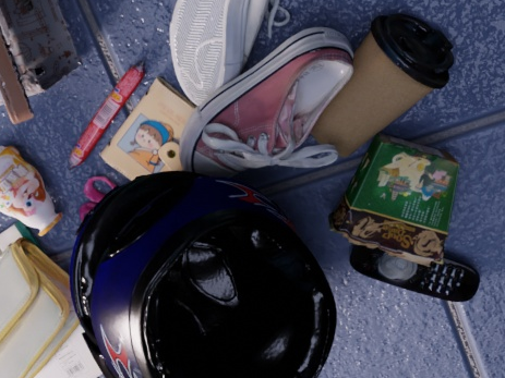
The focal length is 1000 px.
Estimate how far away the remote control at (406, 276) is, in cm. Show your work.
Opposite edges: (350, 250), (478, 287)
Real span parallel to the image plane ≈ 14.3 cm
Apparent span = √((478 - 350)² + (287 - 250)²) = 133 px
Depth = focal length · real span / apparent span = 1000 · 14.3 / 133 = 107.5 cm
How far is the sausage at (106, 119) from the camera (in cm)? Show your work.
Opposite edges: (142, 64), (69, 165)
Real span parallel to the image plane ≈ 13.7 cm
Apparent span = √((142 - 69)² + (165 - 64)²) = 125 px
Depth = focal length · real span / apparent span = 1000 · 13.7 / 125 = 109.6 cm
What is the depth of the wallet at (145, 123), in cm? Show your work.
Opposite edges: (187, 99), (127, 178)
Real span parallel to the image plane ≈ 10.8 cm
Apparent span = √((187 - 127)² + (178 - 99)²) = 99 px
Depth = focal length · real span / apparent span = 1000 · 10.8 / 99 = 109.1 cm
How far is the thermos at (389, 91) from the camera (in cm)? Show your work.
Opposite edges: (422, 19), (344, 157)
Real span parallel to the image plane ≈ 15.6 cm
Apparent span = √((422 - 344)² + (157 - 19)²) = 159 px
Depth = focal length · real span / apparent span = 1000 · 15.6 / 159 = 98.1 cm
